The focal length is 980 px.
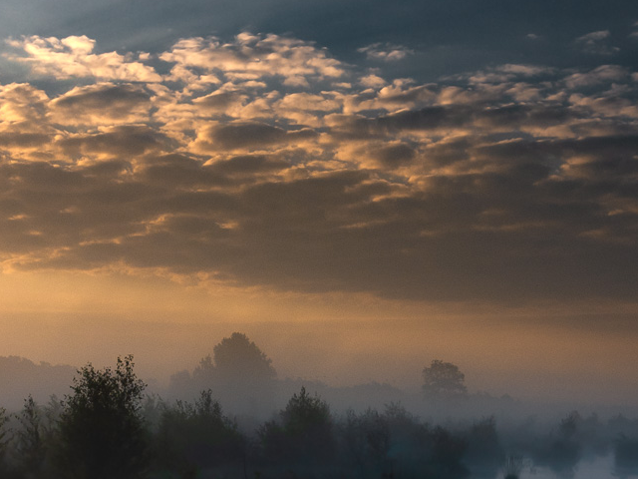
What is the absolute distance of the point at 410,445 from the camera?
204 feet

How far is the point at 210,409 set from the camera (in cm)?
4763

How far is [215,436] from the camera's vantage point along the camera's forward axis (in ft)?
153

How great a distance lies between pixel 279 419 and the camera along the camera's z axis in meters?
57.2

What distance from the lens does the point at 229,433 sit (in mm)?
47300

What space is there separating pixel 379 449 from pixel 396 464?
441cm

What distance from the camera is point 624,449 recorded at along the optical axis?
75071mm

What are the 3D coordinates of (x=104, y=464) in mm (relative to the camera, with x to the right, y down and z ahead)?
(-7107, 7528, 31895)

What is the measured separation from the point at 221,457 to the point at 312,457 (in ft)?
19.9

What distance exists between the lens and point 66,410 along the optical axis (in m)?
36.0

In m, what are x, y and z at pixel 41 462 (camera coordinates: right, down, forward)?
(-11.25, 9.14, 39.05)

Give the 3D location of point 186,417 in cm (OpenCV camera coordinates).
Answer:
(-647, 885, 4732)

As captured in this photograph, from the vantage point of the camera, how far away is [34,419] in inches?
1601

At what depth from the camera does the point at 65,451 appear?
3243 centimetres
